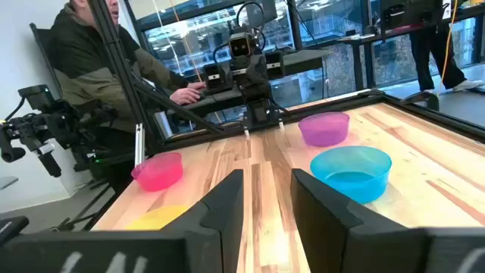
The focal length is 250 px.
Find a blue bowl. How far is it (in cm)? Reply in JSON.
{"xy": [352, 167], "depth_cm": 43.3}
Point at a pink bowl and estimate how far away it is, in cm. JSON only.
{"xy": [157, 174], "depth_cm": 55.7}
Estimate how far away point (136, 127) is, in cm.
76.9
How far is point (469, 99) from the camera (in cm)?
274.2
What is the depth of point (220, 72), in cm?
58.6
